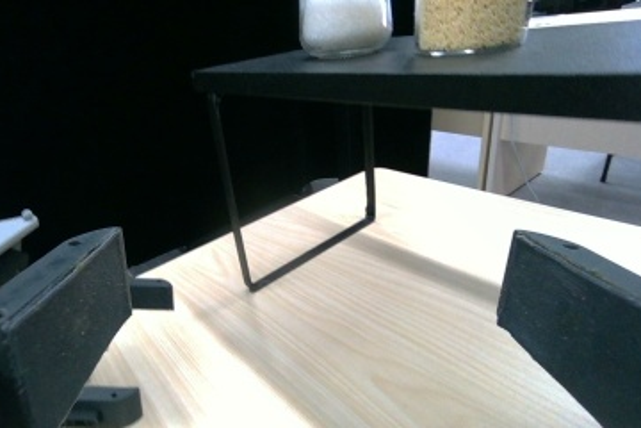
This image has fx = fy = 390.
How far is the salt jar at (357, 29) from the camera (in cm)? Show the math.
Physical size ≈ 6.4 cm
Edges: (300, 29), (390, 29)
Apparent size = 390 - 300 = 90 px
Depth = focal length * physical size / apparent size = 390 * 6.4 / 90 = 27.7 cm
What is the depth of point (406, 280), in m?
0.39
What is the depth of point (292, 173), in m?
1.26
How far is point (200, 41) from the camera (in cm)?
124.1
